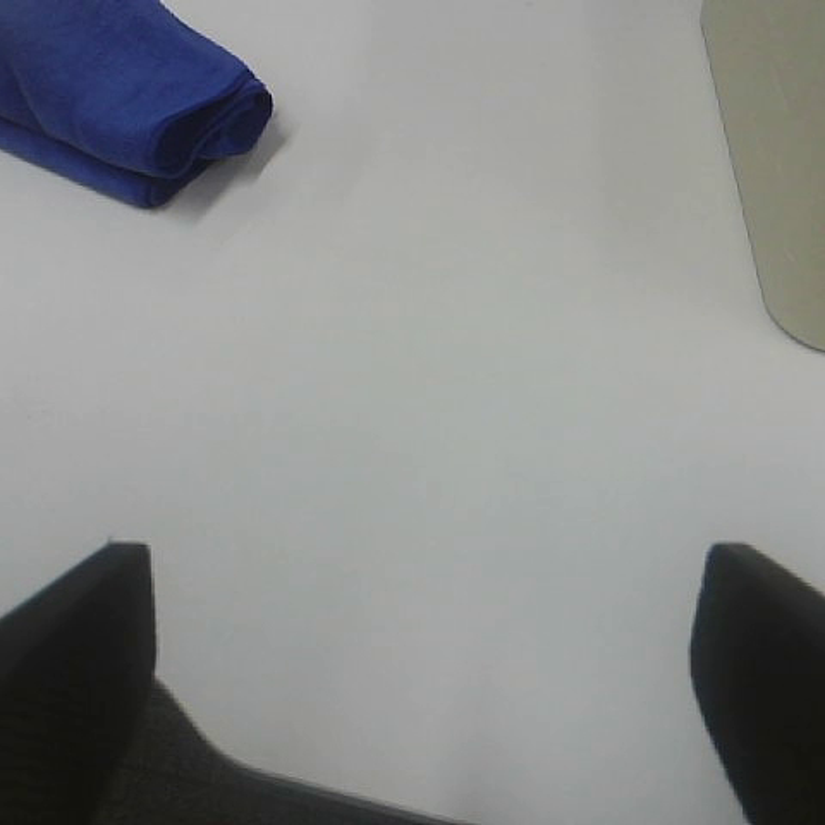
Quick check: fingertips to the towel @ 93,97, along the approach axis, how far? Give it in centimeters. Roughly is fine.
Close to 37 cm.
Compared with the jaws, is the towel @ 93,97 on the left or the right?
The answer is left.
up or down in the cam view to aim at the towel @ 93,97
Up, in the image.
